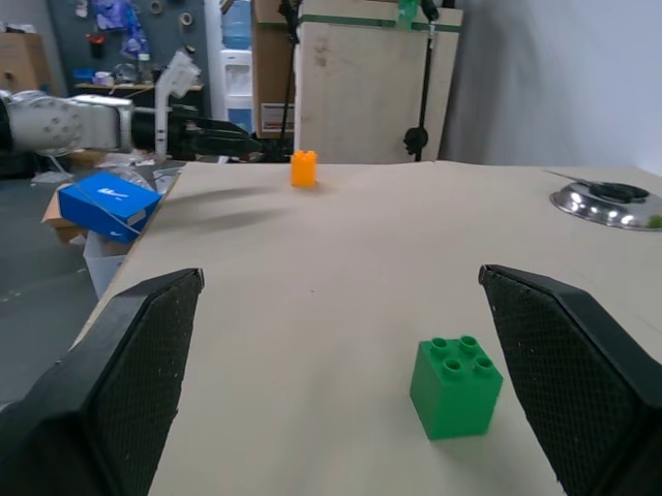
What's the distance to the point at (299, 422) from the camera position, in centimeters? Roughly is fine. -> Approximately 21 cm.
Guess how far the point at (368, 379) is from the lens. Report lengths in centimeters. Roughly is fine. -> The point at (368, 379) sits about 24 cm away.
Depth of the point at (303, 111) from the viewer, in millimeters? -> 1105 mm.
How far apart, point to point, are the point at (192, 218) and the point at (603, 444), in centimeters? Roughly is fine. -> Approximately 42 cm.
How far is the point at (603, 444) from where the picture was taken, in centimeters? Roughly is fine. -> I'd estimate 6 cm.
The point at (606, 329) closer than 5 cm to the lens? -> nope
